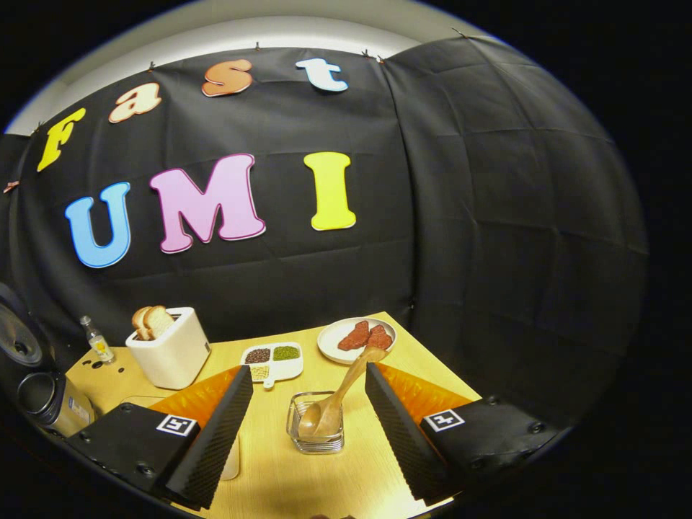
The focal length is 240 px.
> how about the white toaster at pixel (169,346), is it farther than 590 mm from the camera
no
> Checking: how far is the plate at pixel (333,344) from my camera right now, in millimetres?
567 mm
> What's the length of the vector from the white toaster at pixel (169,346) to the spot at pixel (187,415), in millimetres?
445 mm
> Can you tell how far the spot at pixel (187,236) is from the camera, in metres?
0.589 m
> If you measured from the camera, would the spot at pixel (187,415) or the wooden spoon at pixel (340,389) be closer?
the spot at pixel (187,415)
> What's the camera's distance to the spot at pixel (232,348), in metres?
0.566 m
